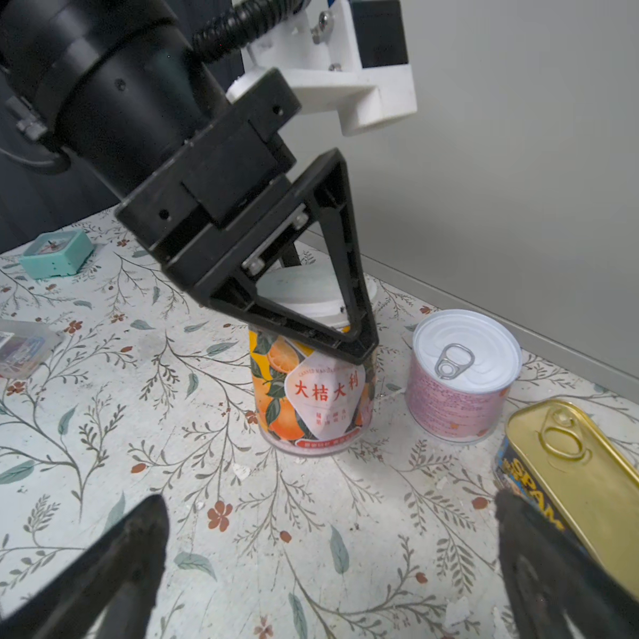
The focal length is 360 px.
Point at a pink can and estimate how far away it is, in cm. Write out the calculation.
Pixel: (463, 376)
Opposite edges: (410, 370), (513, 382)
Size in the image = √((513 − 410)² + (382 − 370)²) = 104 px
Real size ≈ 6.7 cm
Distance = focal length × real size / size in the image = 360 × 6.7 / 104 = 23.2 cm
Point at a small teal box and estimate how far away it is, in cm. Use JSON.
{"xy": [56, 260], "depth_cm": 44.8}
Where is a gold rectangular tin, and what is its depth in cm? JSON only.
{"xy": [606, 498], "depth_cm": 19.4}
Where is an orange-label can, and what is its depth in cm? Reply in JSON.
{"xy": [312, 386], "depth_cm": 16.2}
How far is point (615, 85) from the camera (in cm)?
20.2
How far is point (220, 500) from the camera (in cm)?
25.2
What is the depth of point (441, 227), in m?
0.328
